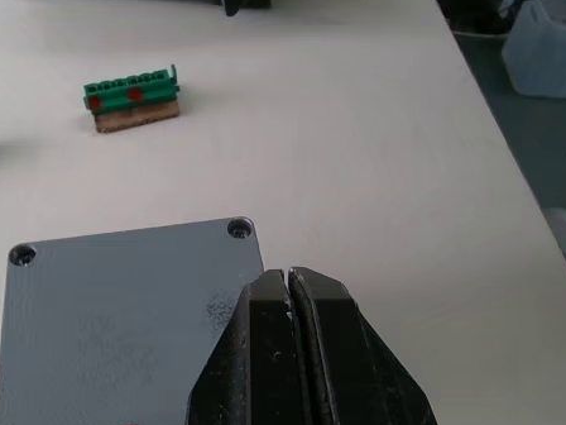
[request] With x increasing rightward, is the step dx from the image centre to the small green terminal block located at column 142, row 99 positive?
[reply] no
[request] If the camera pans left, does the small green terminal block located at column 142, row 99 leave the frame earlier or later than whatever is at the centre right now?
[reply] later
